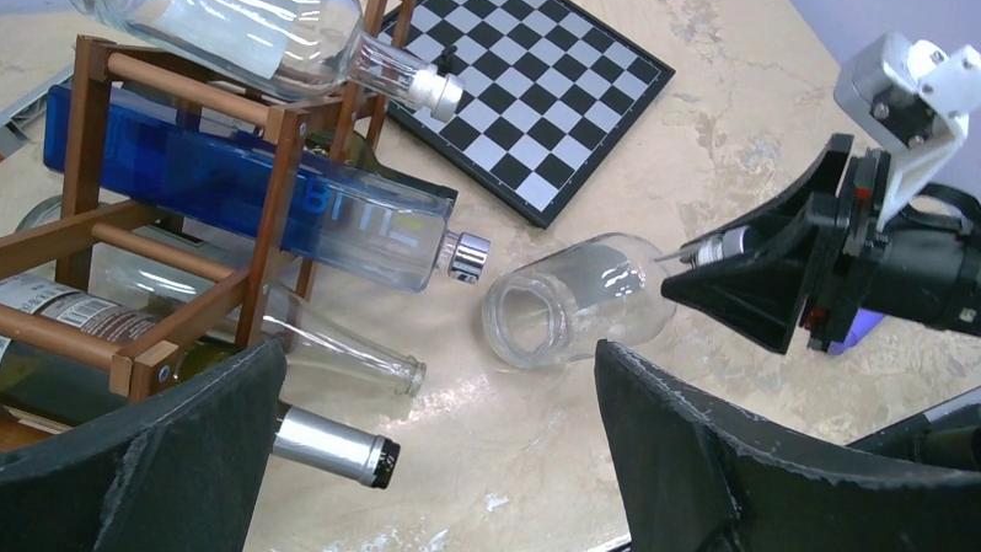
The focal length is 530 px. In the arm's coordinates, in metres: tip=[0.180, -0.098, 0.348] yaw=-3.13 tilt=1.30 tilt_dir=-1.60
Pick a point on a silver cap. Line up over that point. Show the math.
Silver cap: pixel (468, 260)
Going straight down, the gripper lands at: (395, 463)
Offset right in the image ≈ 0.038 m
Offset up in the image ≈ 0.120 m
Image right, in the arm's axes = (cos(yaw), sin(yaw)) = (cos(-3.13), sin(-3.13)) = (-1.000, -0.012)
Image up, in the arm's axes = (-sin(yaw), cos(yaw)) = (0.012, -1.000)
Move = offset right × image right + offset up × image up = 0.038 × (-1.000, -0.012) + 0.120 × (0.012, -1.000) = (-0.037, -0.120) m
New position = tip + move = (0.180, -0.098) + (-0.037, -0.120) = (0.143, -0.218) m
Length of the move = √((-0.037)² + (-0.120)²) = 0.126 m
Lined up already (within 0.02 m)? 0.126 ≥ 0.02, so no
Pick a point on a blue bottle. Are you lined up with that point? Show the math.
Blue bottle: pixel (366, 229)
Going straight down, the gripper lands at: (395, 463)
Offset right in the image ≈ -0.033 m
Offset up in the image ≈ 0.133 m
Image right, in the arm's axes = (cos(yaw), sin(yaw)) = (cos(-3.13), sin(-3.13)) = (-1.000, -0.012)
Image up, in the arm's axes = (-sin(yaw), cos(yaw)) = (0.012, -1.000)
Move = offset right × image right + offset up × image up = -0.033 × (-1.000, -0.012) + 0.133 × (0.012, -1.000) = (0.035, -0.133) m
New position = tip + move = (0.180, -0.098) + (0.035, -0.133) = (0.215, -0.231) m
Length of the move = √(0.035² + (-0.133)²) = 0.138 m
Lined up (within 0.02 m)? 0.138 ≥ 0.02, so no
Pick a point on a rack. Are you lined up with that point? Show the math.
Rack: pixel (59, 241)
Going straight down, the gripper lands at: (395, 463)
Offset right in the image ≈ -0.207 m
Offset up in the image ≈ 0.100 m
Image right, in the arm's axes = (cos(yaw), sin(yaw)) = (cos(-3.13), sin(-3.13)) = (-1.000, -0.012)
Image up, in the arm's axes = (-sin(yaw), cos(yaw)) = (0.012, -1.000)
Move = offset right × image right + offset up × image up = -0.207 × (-1.000, -0.012) + 0.100 × (0.012, -1.000) = (0.208, -0.098) m
New position = tip + move = (0.180, -0.098) + (0.208, -0.098) = (0.388, -0.196) m
Length of the move = √(0.208² + (-0.098)²) = 0.230 m
Lined up (within 0.02 m)? 0.230 ≥ 0.02, so no
